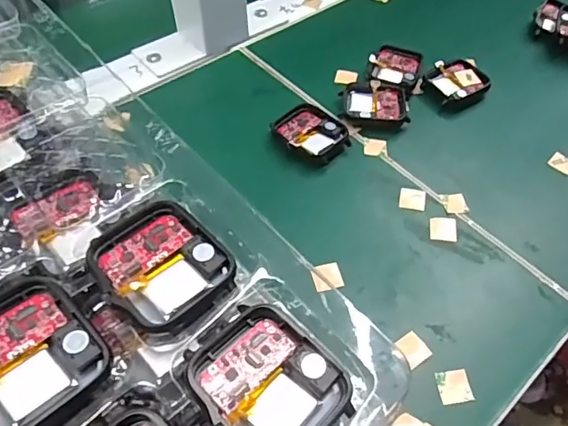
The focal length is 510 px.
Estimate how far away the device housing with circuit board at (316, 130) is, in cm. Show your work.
Edge pixels: (281, 116), (340, 154)
Real size ≈ 4.6 cm
Size in the image = √((340 - 281)² + (154 - 116)²) = 70 px
Distance from the camera = focal length · real size / size in the image = 510 · 4.6 / 70 = 33.5 cm
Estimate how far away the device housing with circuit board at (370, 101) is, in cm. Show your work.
Edge pixels: (341, 101), (408, 105)
Real size ≈ 4.6 cm
Size in the image = √((408 - 341)² + (105 - 101)²) = 67 px
Distance from the camera = focal length · real size / size in the image = 510 · 4.6 / 67 = 35.0 cm
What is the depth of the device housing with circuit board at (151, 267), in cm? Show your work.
Edge pixels: (118, 221), (200, 317)
Real size ≈ 4.3 cm
Size in the image = √((200 - 118)² + (317 - 221)²) = 126 px
Distance from the camera = focal length · real size / size in the image = 510 · 4.3 / 126 = 17.4 cm
